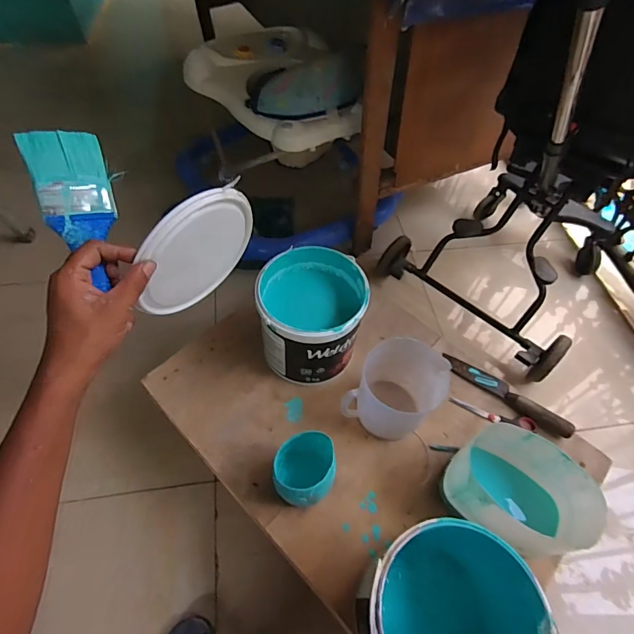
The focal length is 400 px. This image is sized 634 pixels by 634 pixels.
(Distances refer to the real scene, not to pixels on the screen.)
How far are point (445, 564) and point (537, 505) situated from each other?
16.1 cm

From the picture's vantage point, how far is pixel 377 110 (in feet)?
2.778

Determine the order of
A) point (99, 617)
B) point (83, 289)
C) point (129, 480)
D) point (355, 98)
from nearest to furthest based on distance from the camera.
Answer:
point (83, 289)
point (99, 617)
point (129, 480)
point (355, 98)

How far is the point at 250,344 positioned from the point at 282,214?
1.992 ft

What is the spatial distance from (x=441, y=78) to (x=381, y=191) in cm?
27.7

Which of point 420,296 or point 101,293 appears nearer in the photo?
point 101,293

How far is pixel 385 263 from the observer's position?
1.082m

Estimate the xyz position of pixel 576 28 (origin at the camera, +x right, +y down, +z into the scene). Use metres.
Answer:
(0.274, -0.306, 0.427)

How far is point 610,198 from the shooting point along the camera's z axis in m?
1.169

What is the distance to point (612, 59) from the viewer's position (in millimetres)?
624

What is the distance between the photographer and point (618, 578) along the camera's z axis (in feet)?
4.092

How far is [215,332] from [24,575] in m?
0.512

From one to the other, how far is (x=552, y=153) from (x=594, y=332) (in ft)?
2.688

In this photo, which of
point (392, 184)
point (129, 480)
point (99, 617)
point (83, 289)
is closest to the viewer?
point (83, 289)

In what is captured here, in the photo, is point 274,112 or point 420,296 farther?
point 420,296

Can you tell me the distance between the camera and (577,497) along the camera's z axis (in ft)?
1.830

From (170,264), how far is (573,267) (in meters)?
1.222

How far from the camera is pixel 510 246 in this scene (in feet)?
4.121

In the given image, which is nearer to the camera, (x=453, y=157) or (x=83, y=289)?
(x=83, y=289)

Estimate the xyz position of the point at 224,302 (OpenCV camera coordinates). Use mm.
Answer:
(-248, -40, 1076)

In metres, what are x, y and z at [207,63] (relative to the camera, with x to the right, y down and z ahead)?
(-0.275, -0.635, 0.992)

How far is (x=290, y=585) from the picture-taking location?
717 mm

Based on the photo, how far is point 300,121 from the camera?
899mm
